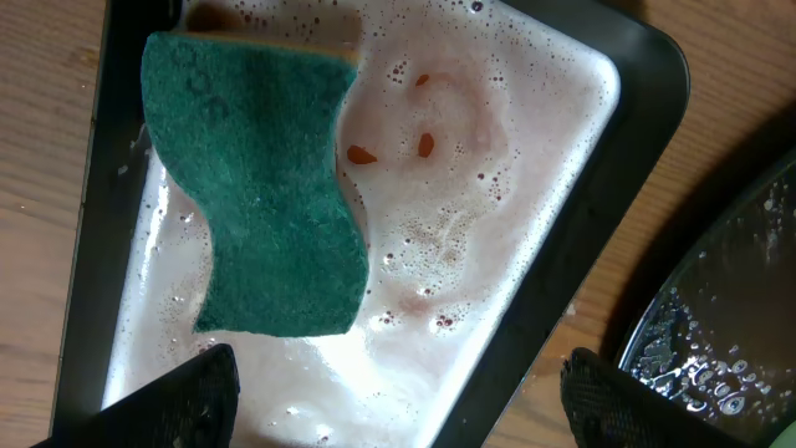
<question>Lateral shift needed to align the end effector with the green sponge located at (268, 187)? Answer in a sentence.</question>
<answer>I need to move sideways to line up with the green sponge located at (268, 187), and the move is 1.8 in left.</answer>
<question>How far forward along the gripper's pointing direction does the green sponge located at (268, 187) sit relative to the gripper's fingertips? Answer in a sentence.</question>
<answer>The forward distance from the fingertips along the gripper's pointing direction to the green sponge located at (268, 187) is 2.5 in.</answer>
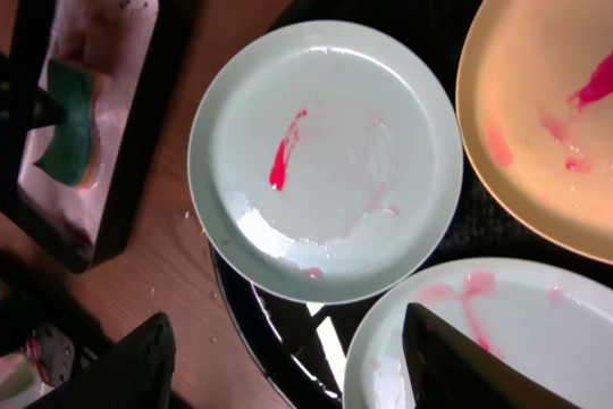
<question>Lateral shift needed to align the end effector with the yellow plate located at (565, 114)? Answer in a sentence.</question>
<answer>I need to move sideways to line up with the yellow plate located at (565, 114), and the move is 6.0 in right.</answer>
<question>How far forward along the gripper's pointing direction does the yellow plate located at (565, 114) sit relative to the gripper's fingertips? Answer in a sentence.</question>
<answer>The forward distance from the fingertips along the gripper's pointing direction to the yellow plate located at (565, 114) is 5.0 in.</answer>
